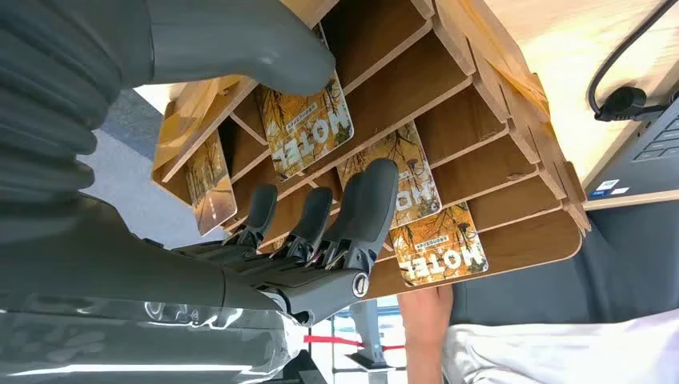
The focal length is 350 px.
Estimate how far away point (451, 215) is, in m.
0.200
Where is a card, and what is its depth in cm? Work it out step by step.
Location: (437, 243)
Edges: (399, 262), (478, 235)
Span in pixels = √((478 - 399)² + (262 - 235)²) = 83 px
Real span ≈ 5.3 cm
Distance from the camera = focal length × real span / span in pixels = 350 × 5.3 / 83 = 22.3 cm
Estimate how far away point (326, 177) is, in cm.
19.7
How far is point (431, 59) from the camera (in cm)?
14.3
